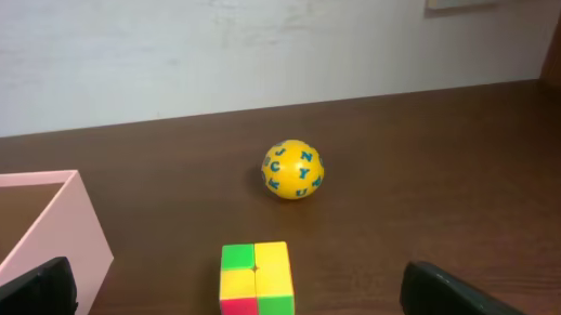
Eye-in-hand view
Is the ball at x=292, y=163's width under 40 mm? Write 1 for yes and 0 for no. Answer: 0
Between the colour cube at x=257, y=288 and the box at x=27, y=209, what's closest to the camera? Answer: the colour cube
